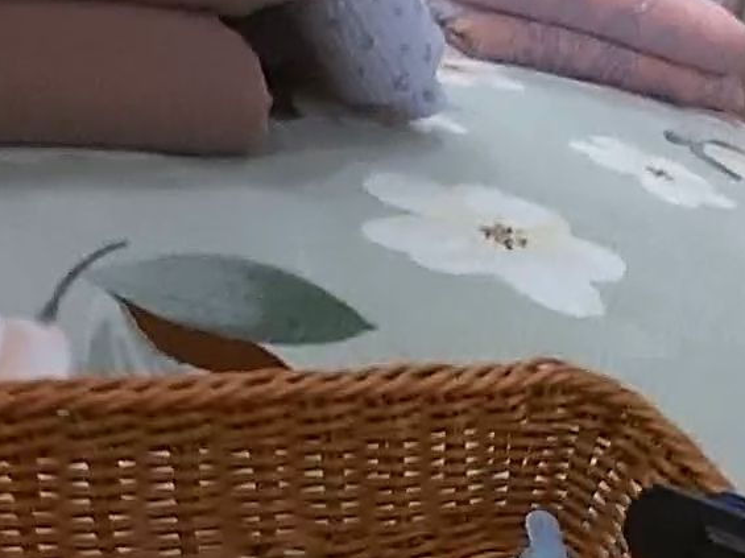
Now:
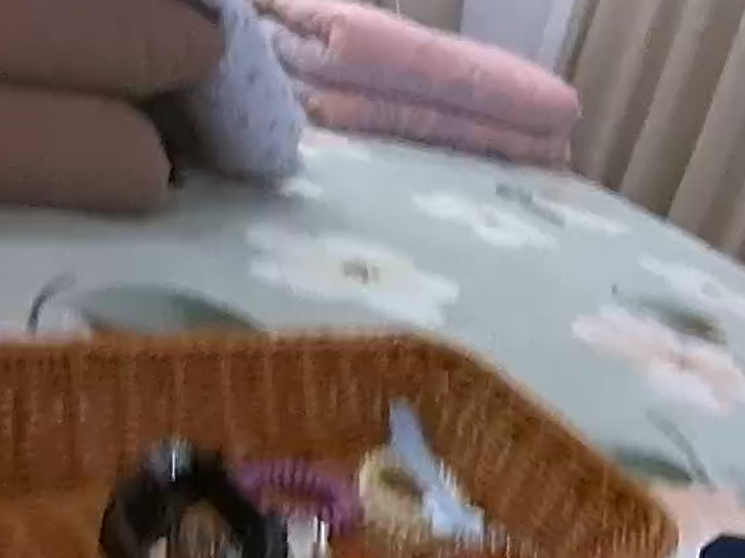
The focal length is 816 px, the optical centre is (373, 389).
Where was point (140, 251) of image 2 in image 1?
[222, 204]
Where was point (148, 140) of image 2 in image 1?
[245, 65]
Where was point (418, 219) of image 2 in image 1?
[577, 168]
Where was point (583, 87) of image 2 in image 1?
out of view
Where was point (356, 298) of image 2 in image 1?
[495, 274]
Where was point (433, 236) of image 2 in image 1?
[594, 191]
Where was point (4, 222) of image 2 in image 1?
[57, 166]
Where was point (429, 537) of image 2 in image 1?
out of view
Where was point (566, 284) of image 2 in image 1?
out of view
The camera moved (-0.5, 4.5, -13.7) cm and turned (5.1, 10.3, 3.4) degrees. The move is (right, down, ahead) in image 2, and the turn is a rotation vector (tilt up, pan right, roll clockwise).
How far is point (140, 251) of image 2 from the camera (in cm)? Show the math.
In image 1: (222, 204)
Lens distortion: too large to triangulate
Estimated depth ≈ 61.4 cm
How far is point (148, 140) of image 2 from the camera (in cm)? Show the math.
In image 1: (245, 65)
Lens distortion: too large to triangulate
Estimated depth ≈ 68.5 cm
